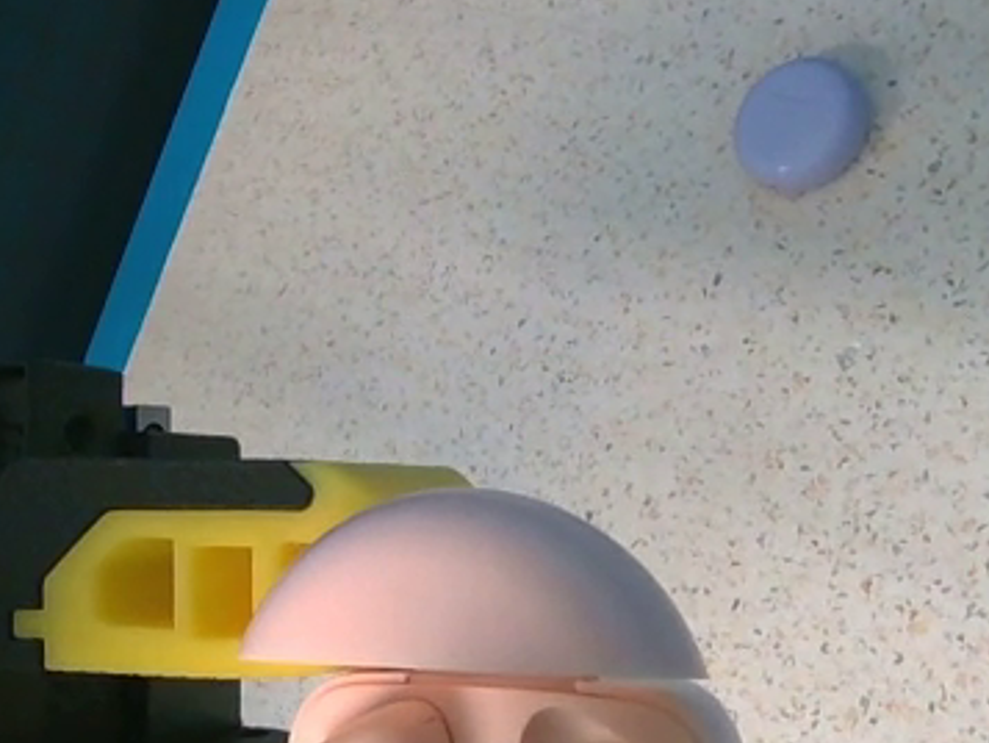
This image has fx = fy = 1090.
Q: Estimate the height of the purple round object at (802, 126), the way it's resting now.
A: It's 2.0 cm tall.
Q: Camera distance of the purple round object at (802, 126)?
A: Around 38.8 cm.
